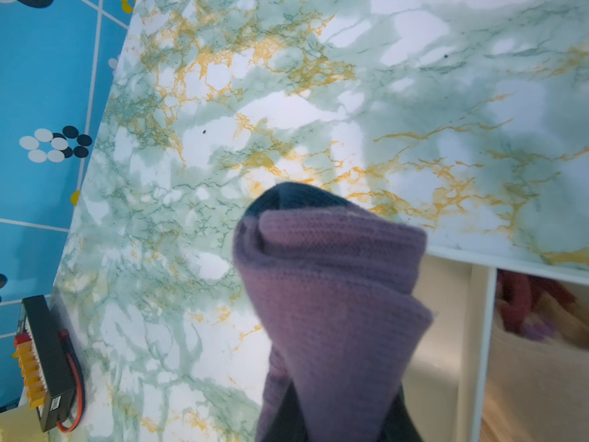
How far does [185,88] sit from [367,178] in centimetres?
23.3

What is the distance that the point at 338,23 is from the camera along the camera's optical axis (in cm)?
18.8

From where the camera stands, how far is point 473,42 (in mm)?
134

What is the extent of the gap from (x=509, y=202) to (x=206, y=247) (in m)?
0.24

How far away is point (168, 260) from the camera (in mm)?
280

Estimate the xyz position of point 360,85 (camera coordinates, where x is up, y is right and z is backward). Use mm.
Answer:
(94, 49, -174)

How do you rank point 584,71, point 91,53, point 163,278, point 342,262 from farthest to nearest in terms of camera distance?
point 91,53, point 163,278, point 584,71, point 342,262

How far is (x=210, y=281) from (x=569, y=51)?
294mm

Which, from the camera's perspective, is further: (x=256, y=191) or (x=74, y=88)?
(x=74, y=88)

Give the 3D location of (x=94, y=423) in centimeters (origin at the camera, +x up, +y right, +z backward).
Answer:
(-21.3, -22.0, -32.6)

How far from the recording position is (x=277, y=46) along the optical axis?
22.1cm

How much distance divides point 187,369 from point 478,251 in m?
0.26

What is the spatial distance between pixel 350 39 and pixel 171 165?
8.54 inches

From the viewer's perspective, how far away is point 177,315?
265 millimetres

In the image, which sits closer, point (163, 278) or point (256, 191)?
point (256, 191)

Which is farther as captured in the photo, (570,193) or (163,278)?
(163,278)

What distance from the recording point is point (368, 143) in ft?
0.55

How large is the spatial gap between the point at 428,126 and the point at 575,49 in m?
0.08

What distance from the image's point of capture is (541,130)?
0.11m

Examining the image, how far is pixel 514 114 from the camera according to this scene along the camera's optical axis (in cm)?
12.0

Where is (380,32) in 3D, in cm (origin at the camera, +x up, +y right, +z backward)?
(12.9, 6.3, -16.8)

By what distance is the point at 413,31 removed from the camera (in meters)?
0.15

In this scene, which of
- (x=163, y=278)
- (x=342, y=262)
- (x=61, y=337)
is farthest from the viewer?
(x=61, y=337)
